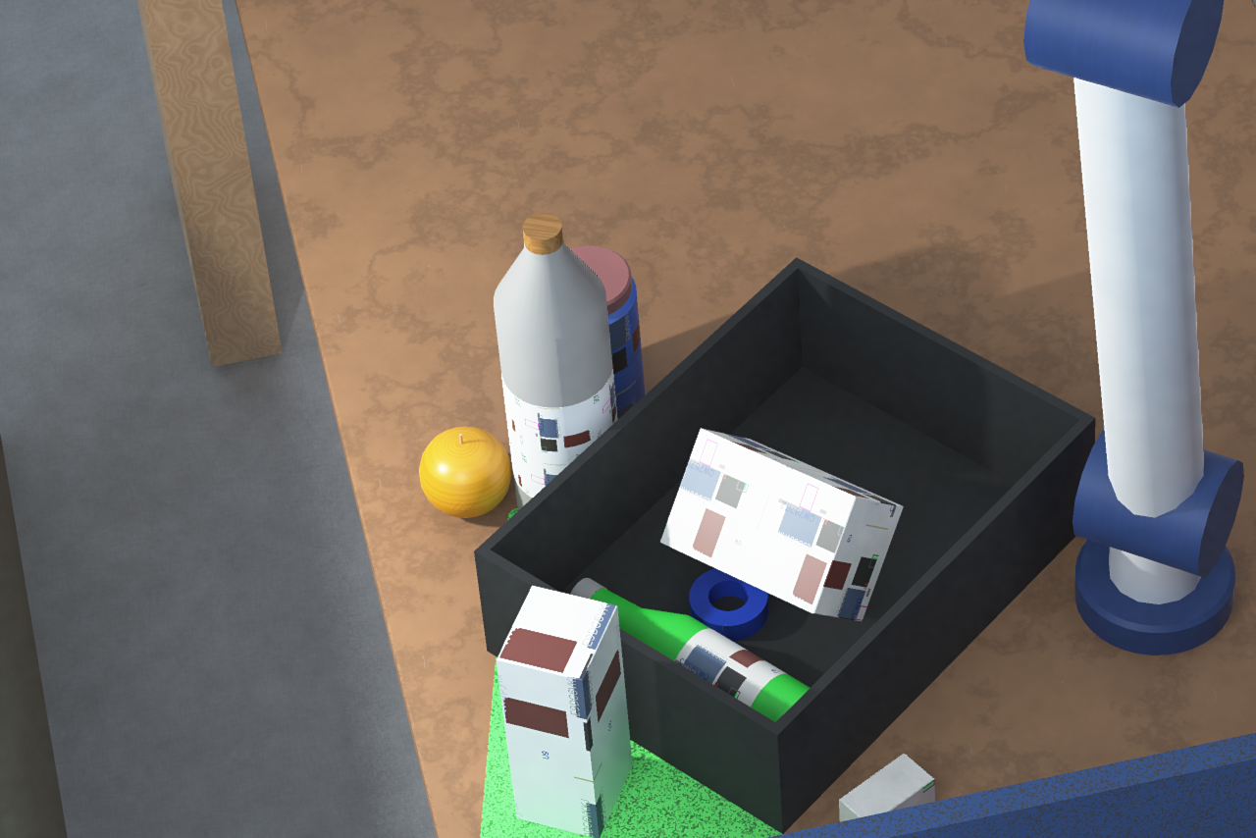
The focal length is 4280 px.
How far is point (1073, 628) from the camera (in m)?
3.371
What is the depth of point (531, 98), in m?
3.829
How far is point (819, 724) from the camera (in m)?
3.213
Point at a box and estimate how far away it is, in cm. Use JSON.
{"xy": [565, 711], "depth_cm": 315.3}
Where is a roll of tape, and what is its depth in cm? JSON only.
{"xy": [733, 619], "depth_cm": 336.9}
